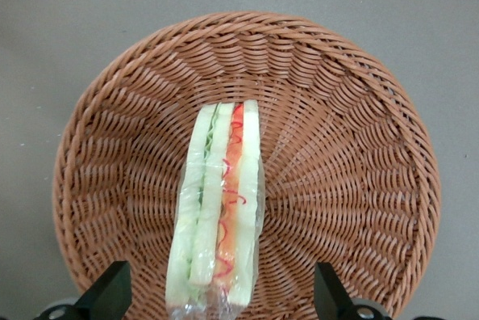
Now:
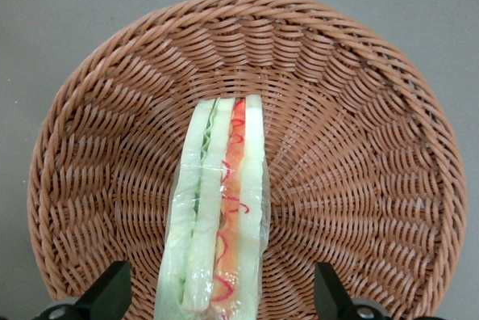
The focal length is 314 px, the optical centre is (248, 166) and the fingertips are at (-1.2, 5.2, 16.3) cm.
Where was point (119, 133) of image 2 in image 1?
[131, 135]
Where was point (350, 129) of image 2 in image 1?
[338, 130]
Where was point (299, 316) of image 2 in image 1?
[294, 299]
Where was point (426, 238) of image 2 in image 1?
[406, 227]
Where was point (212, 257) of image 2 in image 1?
[214, 240]
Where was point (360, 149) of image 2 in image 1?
[348, 147]
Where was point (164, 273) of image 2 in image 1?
[174, 254]
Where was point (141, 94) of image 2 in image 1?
[151, 99]
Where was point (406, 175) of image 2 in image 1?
[388, 171]
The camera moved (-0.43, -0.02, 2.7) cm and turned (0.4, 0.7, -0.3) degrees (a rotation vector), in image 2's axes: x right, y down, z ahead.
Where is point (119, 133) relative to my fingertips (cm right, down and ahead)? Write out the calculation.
Match in image 1: (131, 135)
Lens distortion: small
With the camera's turn undone = (131, 135) rotated by (-0.4, -0.7, 0.3) degrees = (127, 136)
Parallax in x = 127 − 119 = 8 px, too small to triangulate
Estimated depth ≈ 23.8 cm
Right of the camera = (x − centre x) × depth / focal length = (119 − 248) × 23.8 / 314 = -9.8 cm
Down from the camera = (y − centre y) × depth / focal length = (133 − 166) × 23.8 / 314 = -2.5 cm
From the fingertips = (right, down, depth) − fingertips = (-9.8, -2.5, 23.8) − (-1.2, 5.2, 16.3) = (-8.6, -7.7, 7.5) cm
Between the fingers? no
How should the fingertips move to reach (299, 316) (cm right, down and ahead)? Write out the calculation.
Match in image 1: (294, 299)
Lens distortion: small
With the camera's turn undone = (294, 299) rotated by (-0.4, -0.7, 0.3) degrees = (290, 302)
Parallax in y = 302 − 316 = -14 px
Pixels from centre = 302 − 166 = 136 px
Depth = (focal length × move down − pixels from centre × move ahead) / parallax = (314 × (-0.02) − 136 × 2.7) / (-14) = (-6.28 − 367.2) / (-14) = -373.48 / (-14) = 26.7 cm
Right of the camera = (x − centre x) × depth / focal length = (299 − 248) × 26.7 / 314 = 4.3 cm
Down from the camera = (y − centre y) × depth / focal length = (316 − 166) × 26.7 / 314 = 12.8 cm
From the fingertips = (right, down, depth) − fingertips = (4.3, 12.8, 26.7) − (-1.2, 5.2, 16.3) = (5.5, 7.6, 10.4) cm
Between the fingers? no
